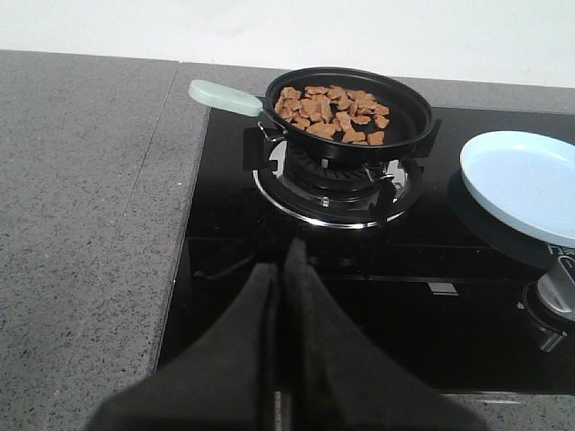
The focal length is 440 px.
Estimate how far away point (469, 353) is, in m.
0.331
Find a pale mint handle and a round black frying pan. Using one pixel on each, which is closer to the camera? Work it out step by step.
Pale mint handle: pixel (225, 95), depth ≈ 36.1 cm
Round black frying pan: pixel (346, 111), depth ≈ 45.6 cm
Compare the depths: 36.1 < 45.6
Answer: pale mint handle
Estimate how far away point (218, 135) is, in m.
0.528
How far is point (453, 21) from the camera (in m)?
0.654
